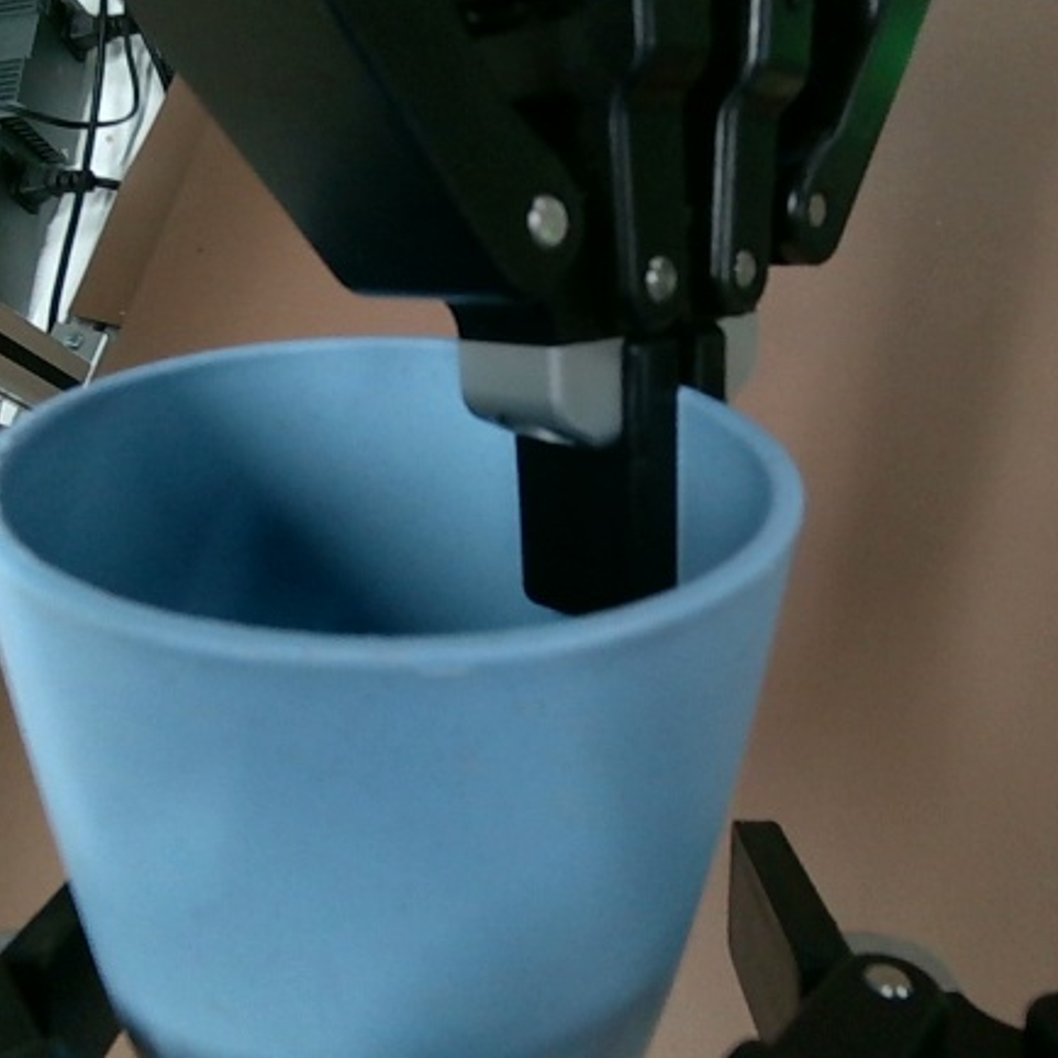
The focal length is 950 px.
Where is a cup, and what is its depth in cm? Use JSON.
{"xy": [379, 808], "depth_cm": 8.8}
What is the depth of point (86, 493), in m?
0.124
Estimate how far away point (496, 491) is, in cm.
16.0
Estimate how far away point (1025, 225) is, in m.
0.481
